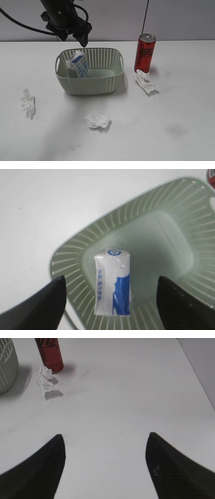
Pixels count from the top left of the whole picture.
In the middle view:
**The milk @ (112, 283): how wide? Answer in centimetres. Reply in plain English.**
The milk @ (112, 283) is roughly 3.5 cm across.

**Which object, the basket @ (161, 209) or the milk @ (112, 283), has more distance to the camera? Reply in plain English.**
From the camera's viewpoint, the farther of the basket @ (161, 209) and the milk @ (112, 283) is the basket.

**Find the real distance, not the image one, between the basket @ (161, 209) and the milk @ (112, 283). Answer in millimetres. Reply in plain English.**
The real-world distance between the basket @ (161, 209) and the milk @ (112, 283) is approximately 158 mm.

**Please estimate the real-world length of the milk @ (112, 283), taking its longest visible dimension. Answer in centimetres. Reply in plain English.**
The actual length of the milk @ (112, 283) is close to 6.9 cm.

